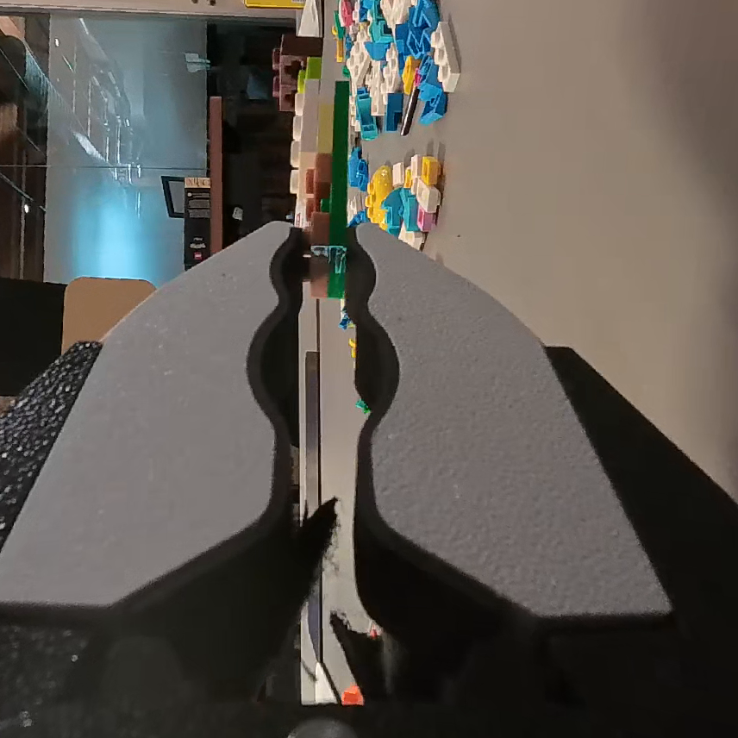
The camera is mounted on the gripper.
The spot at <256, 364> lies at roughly 9.3 centimetres from the camera.
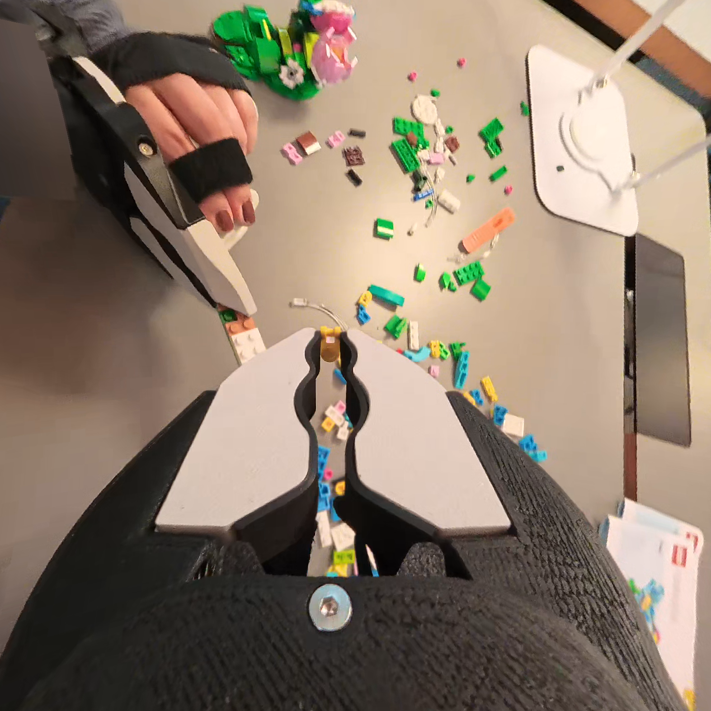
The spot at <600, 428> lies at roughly 40.2 centimetres from the camera.
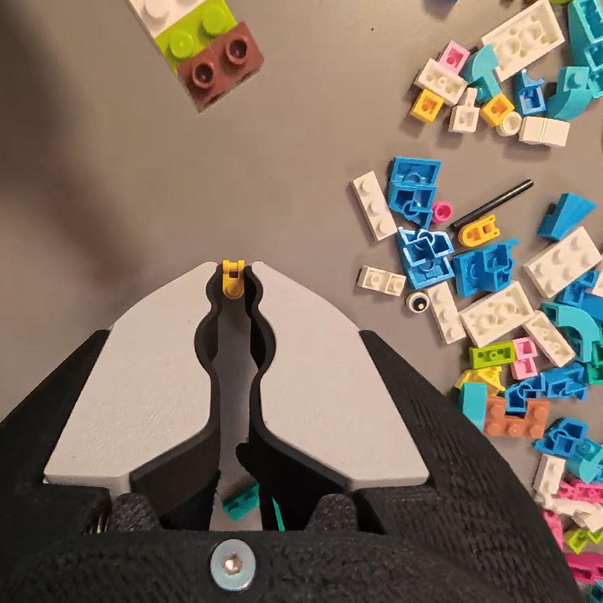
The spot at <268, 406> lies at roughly 7.5 centimetres from the camera.
